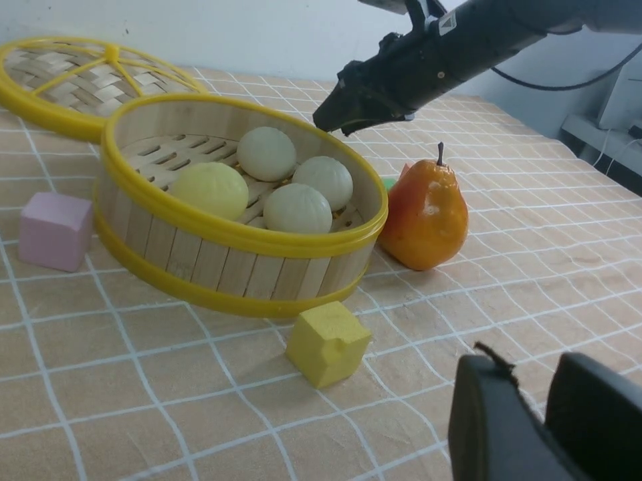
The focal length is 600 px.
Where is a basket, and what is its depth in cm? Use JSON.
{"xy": [250, 271], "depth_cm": 38.5}
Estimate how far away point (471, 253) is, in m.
0.582
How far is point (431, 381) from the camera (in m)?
0.405
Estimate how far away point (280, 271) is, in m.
0.390
